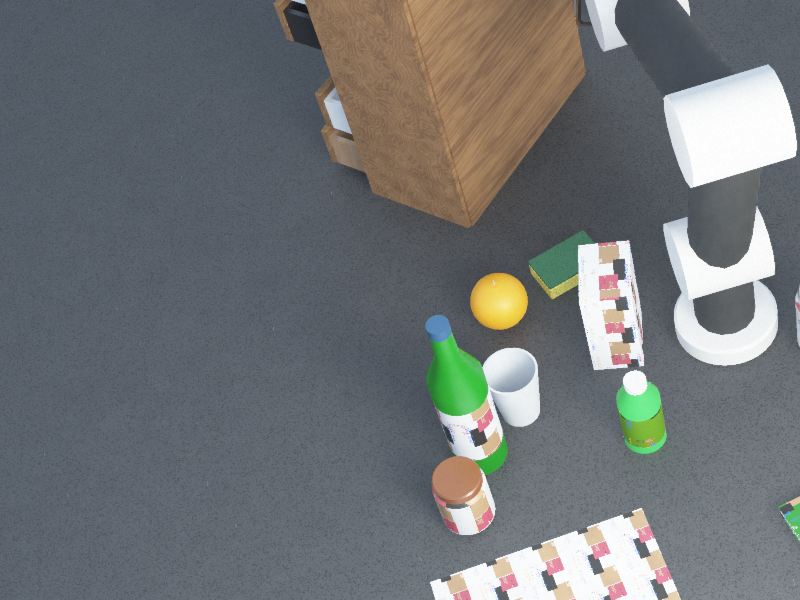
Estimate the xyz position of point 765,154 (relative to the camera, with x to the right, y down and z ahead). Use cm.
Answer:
(40.2, -16.0, 175.9)

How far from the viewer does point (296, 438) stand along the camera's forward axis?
91.04 inches

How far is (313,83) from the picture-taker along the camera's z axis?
2.76 meters

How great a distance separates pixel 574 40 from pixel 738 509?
850 millimetres

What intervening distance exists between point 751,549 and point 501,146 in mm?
761

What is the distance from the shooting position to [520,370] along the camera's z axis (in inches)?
87.75

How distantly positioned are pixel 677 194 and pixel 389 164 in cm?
44.3

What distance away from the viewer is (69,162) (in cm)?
277.9

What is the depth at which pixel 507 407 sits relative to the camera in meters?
2.19

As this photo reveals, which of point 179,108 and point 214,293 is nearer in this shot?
point 214,293

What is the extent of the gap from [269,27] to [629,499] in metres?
1.19

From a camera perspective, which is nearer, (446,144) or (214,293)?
(446,144)

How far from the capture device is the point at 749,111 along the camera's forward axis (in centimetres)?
174.1

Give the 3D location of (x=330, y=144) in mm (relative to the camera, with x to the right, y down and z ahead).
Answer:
(-112, -250, 2578)

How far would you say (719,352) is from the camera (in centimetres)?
220.2

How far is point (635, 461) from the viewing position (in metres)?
2.16

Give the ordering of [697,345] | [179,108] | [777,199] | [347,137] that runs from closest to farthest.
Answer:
[697,345] < [777,199] < [347,137] < [179,108]

